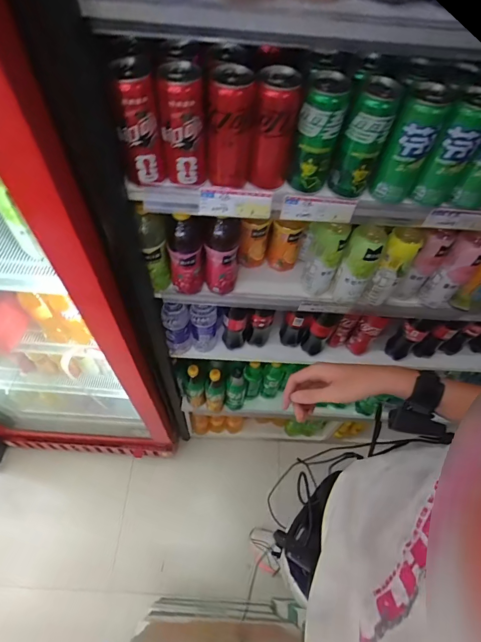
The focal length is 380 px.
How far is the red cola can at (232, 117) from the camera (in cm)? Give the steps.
Edges: (233, 63), (229, 188)
True size ≈ 16.5 cm
Size in the image = √((233 − 229)² + (188 − 63)²) = 125 px
Distance from the camera = focal length × true size ÷ size in the image = 380 × 16.5 ÷ 125 = 50.2 cm
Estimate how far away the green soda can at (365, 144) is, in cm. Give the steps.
Edges: (388, 77), (341, 197)
True size ≈ 17.3 cm
Size in the image = √((388 − 341)² + (197 − 77)²) = 129 px
Distance from the camera = focal length × true size ÷ size in the image = 380 × 17.3 ÷ 129 = 51.0 cm
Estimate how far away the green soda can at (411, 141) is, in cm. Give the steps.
Edges: (440, 83), (380, 202)
True size ≈ 17.6 cm
Size in the image = √((440 − 380)² + (202 − 83)²) = 133 px
Distance from the camera = focal length × true size ÷ size in the image = 380 × 17.6 ÷ 133 = 50.3 cm
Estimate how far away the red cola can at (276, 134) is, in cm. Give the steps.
Edges: (283, 65), (268, 189)
True size ≈ 16.7 cm
Size in the image = √((283 − 268)² + (189 − 65)²) = 125 px
Distance from the camera = focal length × true size ÷ size in the image = 380 × 16.7 ÷ 125 = 50.8 cm
